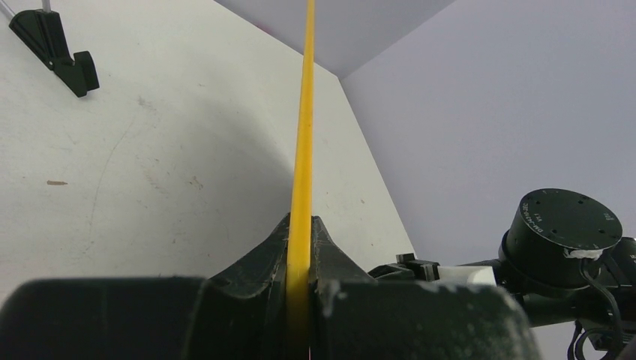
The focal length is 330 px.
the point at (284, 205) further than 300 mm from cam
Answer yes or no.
Yes.
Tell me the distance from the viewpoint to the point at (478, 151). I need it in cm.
Around 75 cm.
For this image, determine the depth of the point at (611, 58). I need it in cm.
That's 62 cm.
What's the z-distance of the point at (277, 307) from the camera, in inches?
The depth is 3 in.
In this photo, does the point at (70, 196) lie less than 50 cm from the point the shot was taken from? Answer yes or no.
Yes.
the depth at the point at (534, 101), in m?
0.69 m.
